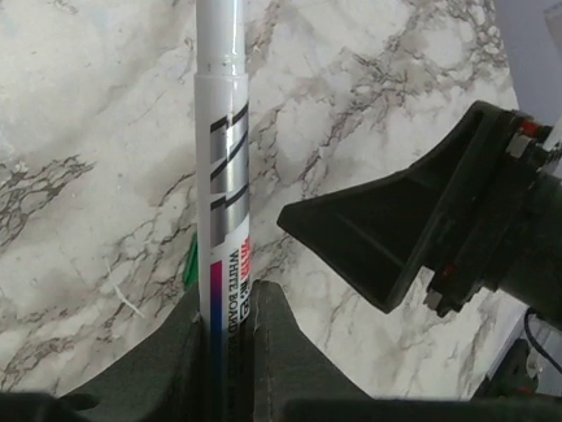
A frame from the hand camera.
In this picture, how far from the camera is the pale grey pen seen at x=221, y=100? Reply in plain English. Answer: Roughly 9.9 centimeters.
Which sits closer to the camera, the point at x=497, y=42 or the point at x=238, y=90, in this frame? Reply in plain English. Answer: That's the point at x=238, y=90.
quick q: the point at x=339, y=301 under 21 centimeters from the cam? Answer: no
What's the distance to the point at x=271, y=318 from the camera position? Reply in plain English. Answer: Its depth is about 11.3 centimeters.
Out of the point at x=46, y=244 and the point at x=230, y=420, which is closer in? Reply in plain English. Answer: The point at x=230, y=420 is the nearer one.
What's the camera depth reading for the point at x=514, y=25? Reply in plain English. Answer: Roughly 69.0 centimeters from the viewpoint.
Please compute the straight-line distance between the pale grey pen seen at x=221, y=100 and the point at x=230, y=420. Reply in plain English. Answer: 6.2 centimeters or so.
